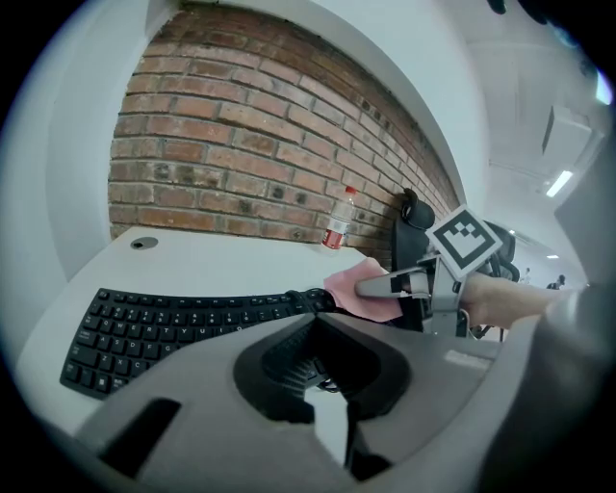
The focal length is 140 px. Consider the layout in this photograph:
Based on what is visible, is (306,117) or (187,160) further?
(306,117)

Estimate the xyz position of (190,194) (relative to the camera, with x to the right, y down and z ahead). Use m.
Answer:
(-0.317, -0.132, 0.305)

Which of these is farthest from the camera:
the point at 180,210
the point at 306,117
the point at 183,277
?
the point at 306,117

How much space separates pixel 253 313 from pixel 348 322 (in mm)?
120

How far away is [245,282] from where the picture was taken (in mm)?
247

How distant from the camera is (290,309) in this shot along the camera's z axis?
182 millimetres

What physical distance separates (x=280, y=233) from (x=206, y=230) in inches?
8.91

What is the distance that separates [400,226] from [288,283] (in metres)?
0.513

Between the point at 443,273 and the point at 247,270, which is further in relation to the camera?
the point at 247,270

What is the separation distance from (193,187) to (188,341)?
368 millimetres

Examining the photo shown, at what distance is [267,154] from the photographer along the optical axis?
1.158ft

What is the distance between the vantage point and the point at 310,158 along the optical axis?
0.409 metres

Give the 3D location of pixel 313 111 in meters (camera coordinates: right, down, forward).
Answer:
(0.007, -0.404, 0.345)

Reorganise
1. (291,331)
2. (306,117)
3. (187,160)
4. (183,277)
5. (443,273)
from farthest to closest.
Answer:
(306,117), (187,160), (183,277), (443,273), (291,331)

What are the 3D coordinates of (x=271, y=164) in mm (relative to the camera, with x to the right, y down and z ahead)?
(-110, -228, 371)

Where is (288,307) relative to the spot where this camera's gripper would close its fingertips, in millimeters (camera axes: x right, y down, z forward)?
(-38, 30, 74)

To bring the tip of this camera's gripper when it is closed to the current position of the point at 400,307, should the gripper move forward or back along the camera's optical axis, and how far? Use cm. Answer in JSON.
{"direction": "forward", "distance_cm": 7.3}

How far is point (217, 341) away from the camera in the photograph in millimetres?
63

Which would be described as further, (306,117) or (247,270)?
(306,117)

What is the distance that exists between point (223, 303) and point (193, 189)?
0.331 m

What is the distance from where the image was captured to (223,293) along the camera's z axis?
0.205m

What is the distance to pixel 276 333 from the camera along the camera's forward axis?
3.02 inches

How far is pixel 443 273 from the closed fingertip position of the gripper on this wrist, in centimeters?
12.9

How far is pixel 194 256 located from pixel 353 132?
604 mm

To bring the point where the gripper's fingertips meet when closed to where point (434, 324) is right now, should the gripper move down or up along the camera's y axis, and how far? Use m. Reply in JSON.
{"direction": "down", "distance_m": 0.036}

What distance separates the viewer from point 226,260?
0.285m

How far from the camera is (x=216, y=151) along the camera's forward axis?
0.960 feet
